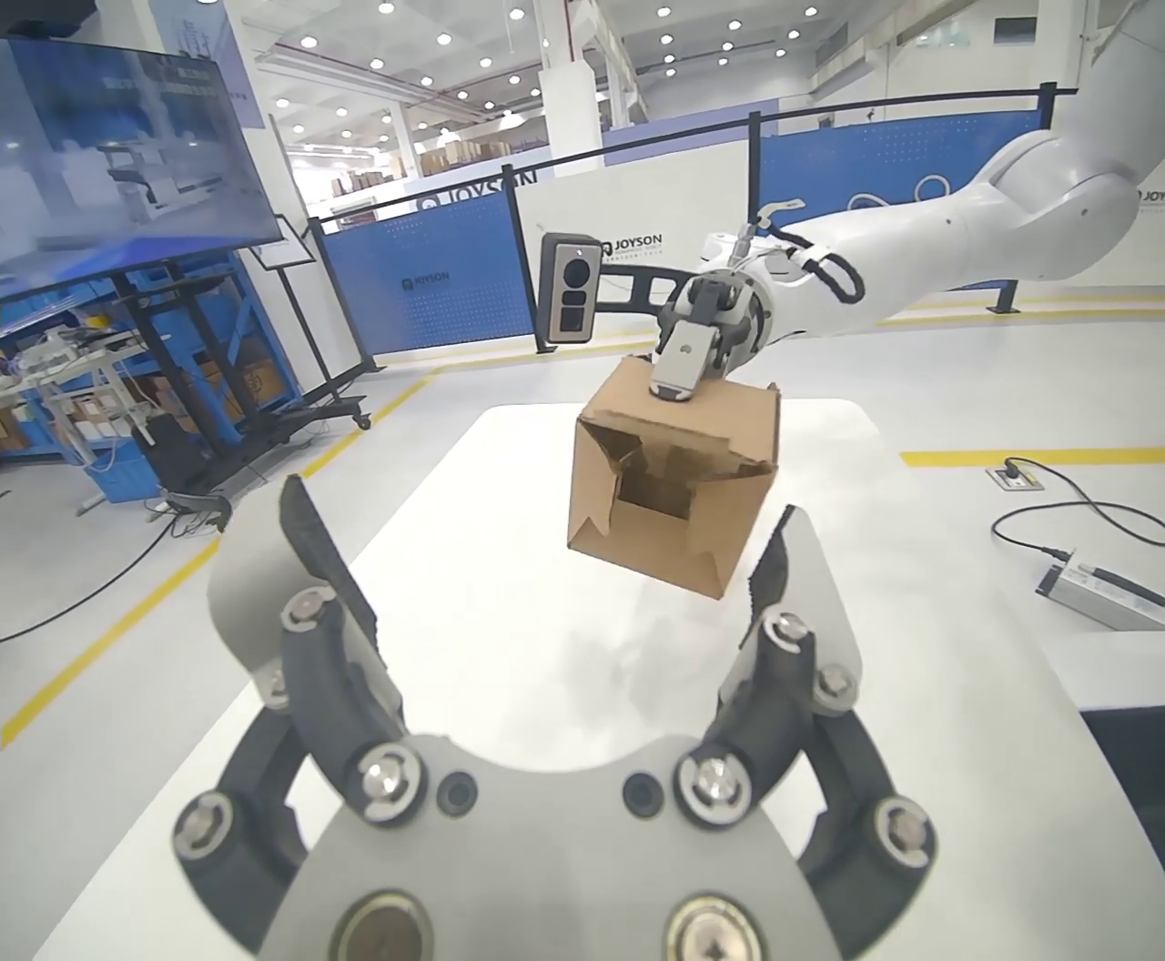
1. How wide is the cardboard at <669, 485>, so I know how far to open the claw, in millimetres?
80 mm.
